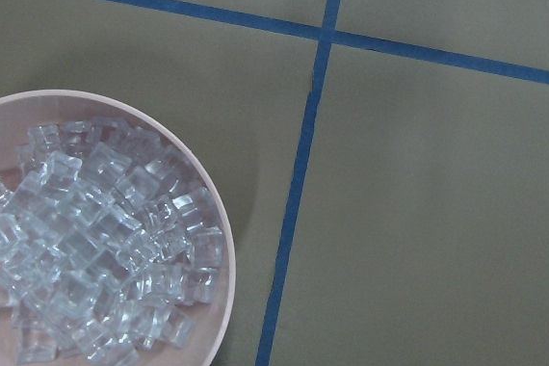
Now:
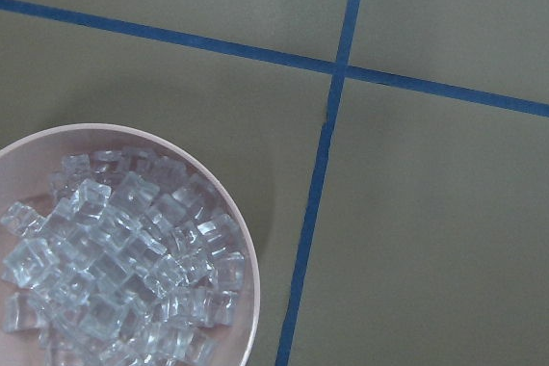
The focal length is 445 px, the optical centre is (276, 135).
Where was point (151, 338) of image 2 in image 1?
[125, 317]
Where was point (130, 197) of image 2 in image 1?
[100, 170]
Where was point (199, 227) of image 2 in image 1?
[175, 201]
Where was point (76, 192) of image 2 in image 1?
[44, 164]
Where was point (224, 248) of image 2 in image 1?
[201, 222]
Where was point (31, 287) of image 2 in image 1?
[0, 264]
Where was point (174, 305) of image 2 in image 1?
[148, 283]
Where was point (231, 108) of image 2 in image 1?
[211, 77]
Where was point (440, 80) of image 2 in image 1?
[433, 46]
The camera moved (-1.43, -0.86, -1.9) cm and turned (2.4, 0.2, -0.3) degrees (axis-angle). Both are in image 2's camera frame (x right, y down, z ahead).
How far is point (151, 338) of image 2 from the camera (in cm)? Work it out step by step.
Same point in image 1: (125, 317)
Lens distortion: small
Without the rotation = (125, 317) rotated by (-2.4, -0.2, 0.3) degrees = (119, 339)
Parallax in x = 119 - 151 = -32 px
Pixels from centre = 119 - 276 = -157 px
Depth = (focal length · move right - pixels from centre · move ahead) / parallax = (445 · (-1.43) - (-157) · (-1.9)) / (-32) = (-636.35 - 298.3) / (-32) = -934.65 / (-32) = 29.2 cm
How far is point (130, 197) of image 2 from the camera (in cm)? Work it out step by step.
Same point in image 1: (100, 170)
Lens distortion: small
Without the rotation = (100, 170) rotated by (-2.4, -0.2, 0.3) degrees = (97, 188)
Parallax in x = 97 - 130 = -33 px
Pixels from centre = 97 - 276 = -179 px
Depth = (focal length · move right - pixels from centre · move ahead) / parallax = (445 · (-1.43) - (-179) · (-1.9)) / (-33) = (-636.35 - 340.1) / (-33) = -976.45 / (-33) = 29.6 cm
